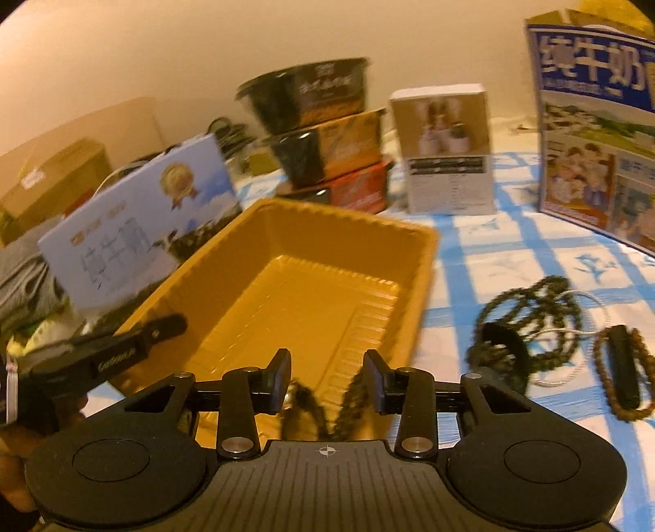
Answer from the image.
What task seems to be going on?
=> Beaded strands and bands seem to be being moved between the table and a tray with grippers.
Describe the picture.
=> Black grippers reach over a yellow tray on a blue and white checked cloth, with dark beaded strands nearby and boxes and stacked food containers behind.
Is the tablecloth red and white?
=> No, it's blue and white.
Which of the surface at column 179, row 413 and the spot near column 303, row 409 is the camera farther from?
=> Looks like the spot near column 303, row 409.
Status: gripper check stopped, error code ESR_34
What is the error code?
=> The error code is ESR_34.
